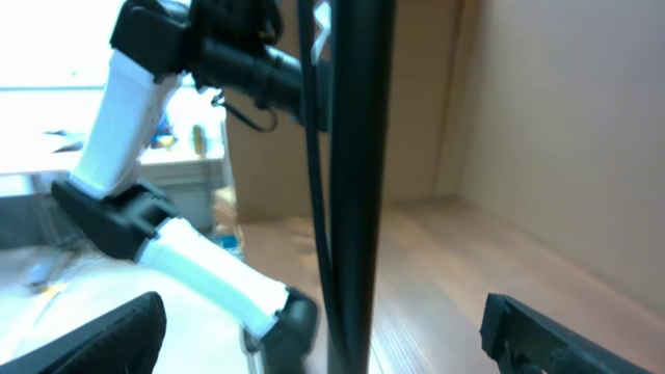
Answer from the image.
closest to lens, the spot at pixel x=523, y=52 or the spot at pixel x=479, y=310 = spot at pixel x=479, y=310
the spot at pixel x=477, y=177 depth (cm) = 115.5
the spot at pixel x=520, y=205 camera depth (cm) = 100.3
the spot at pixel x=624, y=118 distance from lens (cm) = 71.9
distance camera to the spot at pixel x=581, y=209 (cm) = 83.1
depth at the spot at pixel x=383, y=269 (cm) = 81.5
